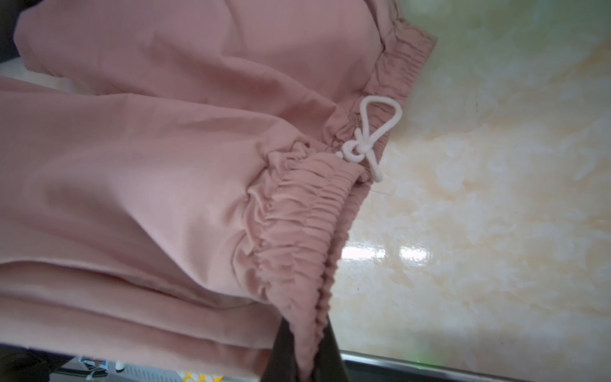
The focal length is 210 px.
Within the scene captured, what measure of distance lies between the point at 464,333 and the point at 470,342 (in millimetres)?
11

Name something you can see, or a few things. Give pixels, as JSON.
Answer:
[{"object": "knotted white cord", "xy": [367, 138]}]

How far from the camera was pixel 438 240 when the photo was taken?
223 mm

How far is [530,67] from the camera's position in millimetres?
182

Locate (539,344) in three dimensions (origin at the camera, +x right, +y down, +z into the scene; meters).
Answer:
(0.232, 0.141, 0.210)

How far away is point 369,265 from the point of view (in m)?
0.248

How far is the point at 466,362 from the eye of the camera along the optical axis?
0.233 m

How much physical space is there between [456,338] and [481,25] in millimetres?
289

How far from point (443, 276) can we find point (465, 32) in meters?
0.219

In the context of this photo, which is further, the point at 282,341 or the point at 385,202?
the point at 385,202

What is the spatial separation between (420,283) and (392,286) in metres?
0.029

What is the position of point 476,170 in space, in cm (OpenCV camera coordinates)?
(16.4, -1.8, 20.4)

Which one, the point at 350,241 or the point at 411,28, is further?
the point at 350,241

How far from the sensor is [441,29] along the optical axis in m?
0.195

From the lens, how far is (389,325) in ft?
0.825

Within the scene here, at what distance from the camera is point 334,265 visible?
0.261 feet

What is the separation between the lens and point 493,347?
0.223 meters
